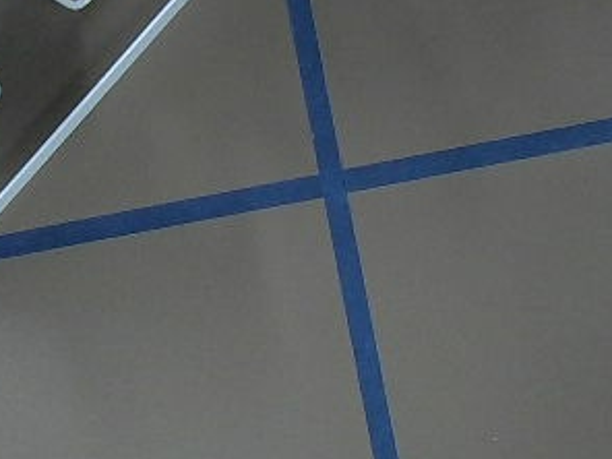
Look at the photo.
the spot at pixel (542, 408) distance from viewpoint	39.8 cm
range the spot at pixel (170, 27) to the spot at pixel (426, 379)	18.2 cm
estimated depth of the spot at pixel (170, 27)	40.4 cm
